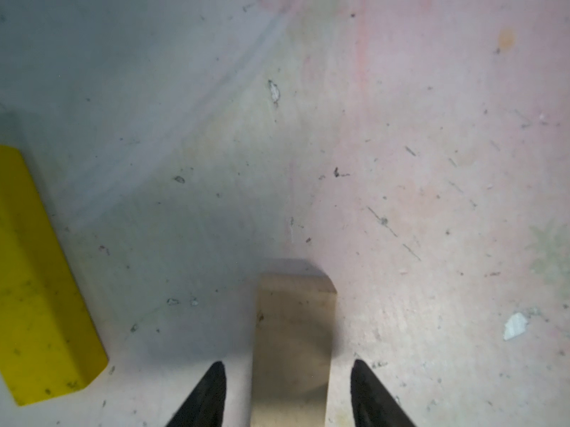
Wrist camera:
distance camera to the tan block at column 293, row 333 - 8.2 centimetres
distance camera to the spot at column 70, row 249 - 9.4 centimetres
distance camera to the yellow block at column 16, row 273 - 8.3 centimetres
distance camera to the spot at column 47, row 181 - 9.1 centimetres
